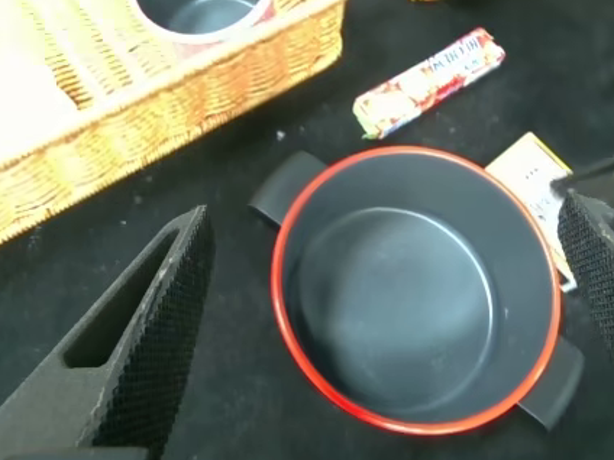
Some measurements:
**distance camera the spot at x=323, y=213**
28.0 cm

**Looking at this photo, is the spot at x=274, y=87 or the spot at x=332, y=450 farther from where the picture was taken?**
The spot at x=274, y=87

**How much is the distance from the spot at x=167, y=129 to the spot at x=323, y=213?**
11.2 cm

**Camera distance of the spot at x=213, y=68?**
27.8 cm

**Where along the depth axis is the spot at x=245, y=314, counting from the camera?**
28.5 cm

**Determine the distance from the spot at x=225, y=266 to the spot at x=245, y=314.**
3.3 cm

